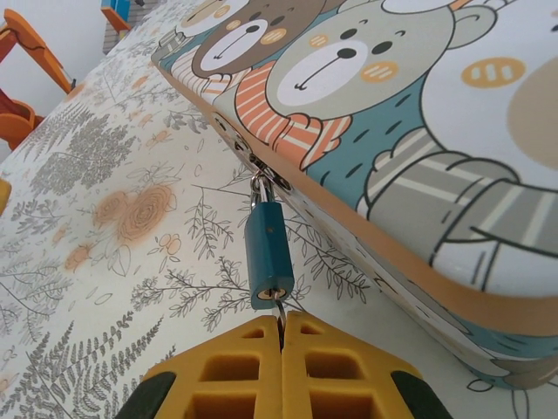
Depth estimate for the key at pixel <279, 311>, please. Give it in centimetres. The depth of the key at pixel <279, 311> is 9 centimeters.
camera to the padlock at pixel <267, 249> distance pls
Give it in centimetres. From the lens, the padlock at pixel <267, 249> is about 9 centimeters away.
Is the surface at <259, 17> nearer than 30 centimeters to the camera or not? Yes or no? yes
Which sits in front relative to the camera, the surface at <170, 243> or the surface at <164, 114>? Between the surface at <170, 243> and the surface at <164, 114>, the one more in the foreground is the surface at <170, 243>.
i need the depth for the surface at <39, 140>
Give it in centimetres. From where the picture was taken, the surface at <39, 140> is about 42 centimeters away.
